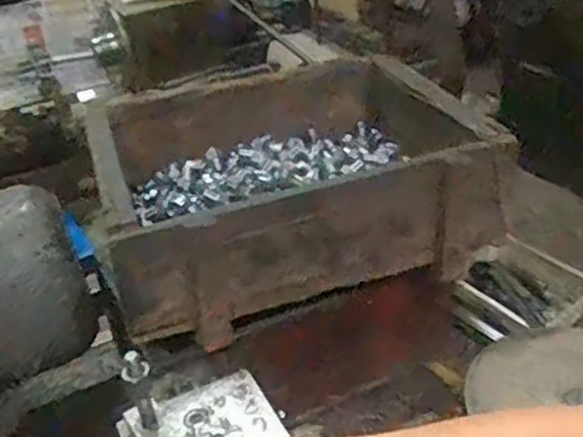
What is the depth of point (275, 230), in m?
0.74
